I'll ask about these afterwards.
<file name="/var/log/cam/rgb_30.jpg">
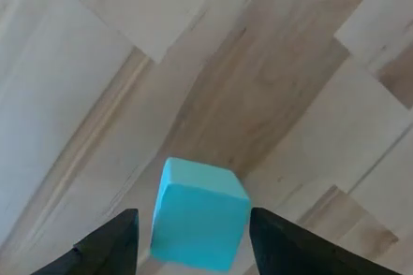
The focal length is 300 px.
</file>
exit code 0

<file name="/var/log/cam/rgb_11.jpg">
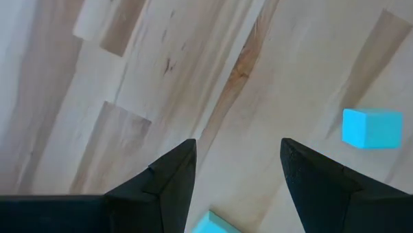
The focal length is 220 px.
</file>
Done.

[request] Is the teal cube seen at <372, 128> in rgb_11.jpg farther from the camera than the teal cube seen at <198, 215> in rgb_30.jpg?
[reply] Yes.
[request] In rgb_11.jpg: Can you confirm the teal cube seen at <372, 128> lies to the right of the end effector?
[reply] Yes.
